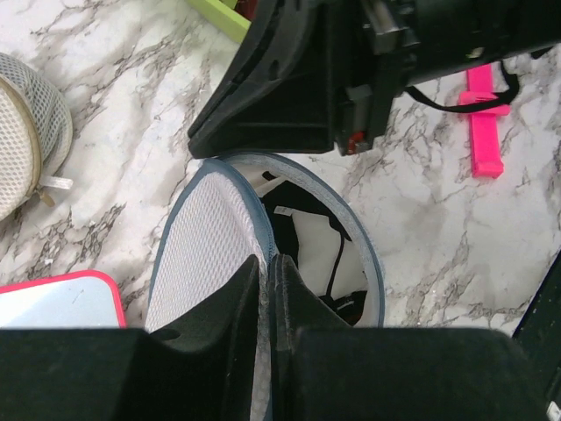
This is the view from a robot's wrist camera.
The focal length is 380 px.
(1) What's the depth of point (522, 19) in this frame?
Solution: 15.5 centimetres
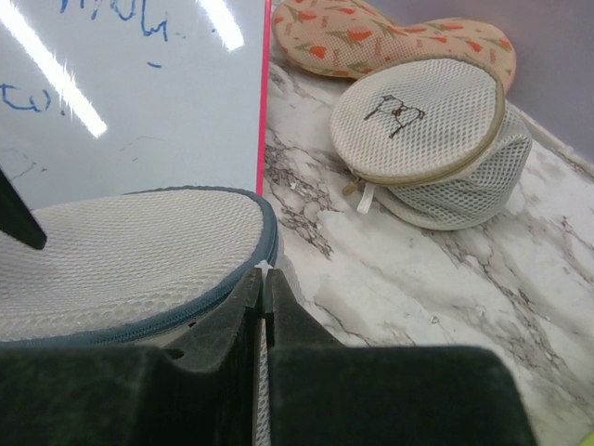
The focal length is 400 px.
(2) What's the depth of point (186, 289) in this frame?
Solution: 14.5 centimetres
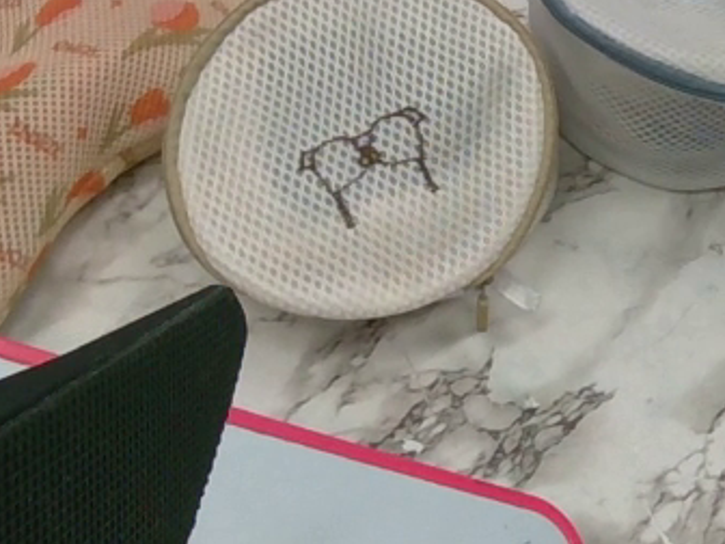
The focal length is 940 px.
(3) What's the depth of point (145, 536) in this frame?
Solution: 12.5 centimetres
